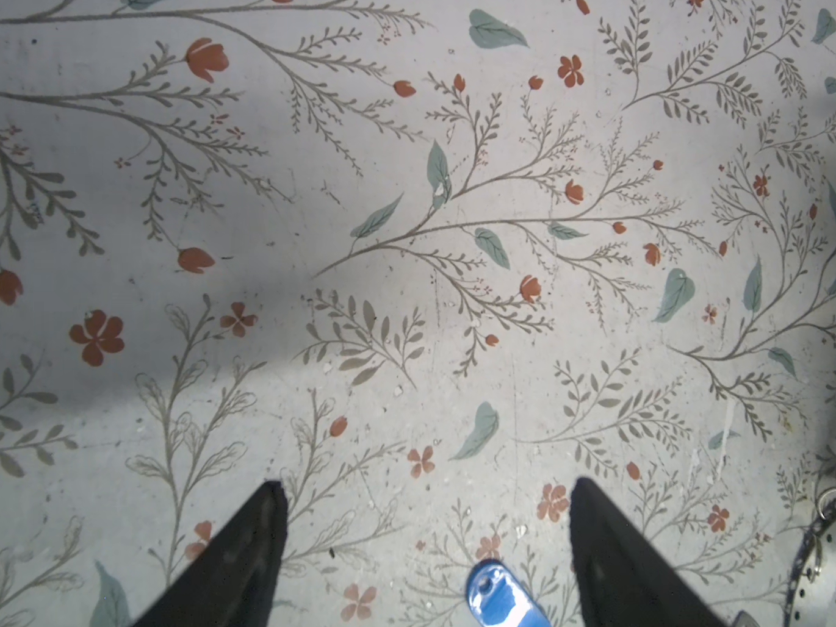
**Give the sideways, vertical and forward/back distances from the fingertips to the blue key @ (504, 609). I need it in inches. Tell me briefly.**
I'd say 1.4 in to the right, 4.6 in down and 1.4 in forward.

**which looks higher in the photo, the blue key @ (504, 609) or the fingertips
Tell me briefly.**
In the photo, the fingertips appear higher than the blue key @ (504, 609).

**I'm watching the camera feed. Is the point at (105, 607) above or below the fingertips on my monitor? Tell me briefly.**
In the image, the point at (105, 607) is below the fingertips.

